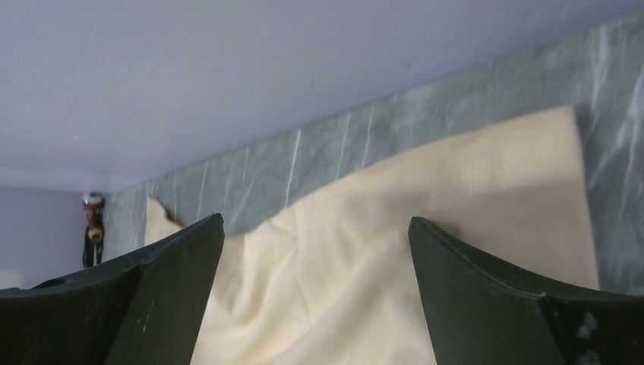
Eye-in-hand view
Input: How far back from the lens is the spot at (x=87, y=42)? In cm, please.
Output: It's about 14.0 cm away.
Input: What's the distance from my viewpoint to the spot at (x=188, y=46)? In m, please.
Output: Its depth is about 0.138 m.
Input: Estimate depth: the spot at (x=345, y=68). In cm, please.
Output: Maybe 15.5 cm.
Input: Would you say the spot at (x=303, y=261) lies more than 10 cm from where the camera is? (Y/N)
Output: Y
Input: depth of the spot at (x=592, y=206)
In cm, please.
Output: 10.6 cm, roughly.
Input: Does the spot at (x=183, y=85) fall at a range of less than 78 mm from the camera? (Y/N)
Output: N
